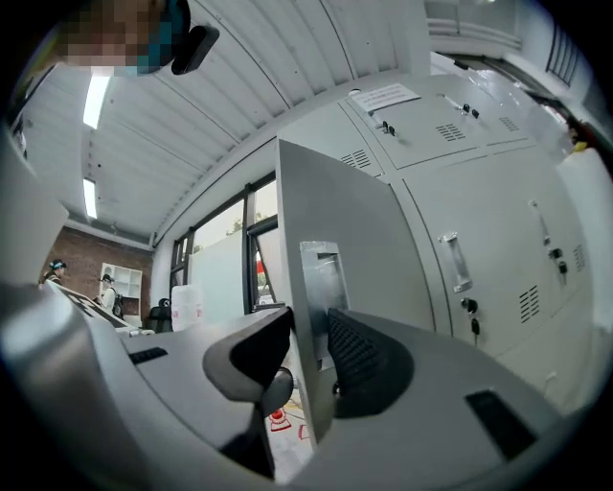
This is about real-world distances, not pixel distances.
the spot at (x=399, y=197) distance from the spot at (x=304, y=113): 147 centimeters.
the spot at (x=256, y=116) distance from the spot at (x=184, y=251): 290 centimeters.
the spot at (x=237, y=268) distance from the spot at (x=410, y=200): 174 centimeters.
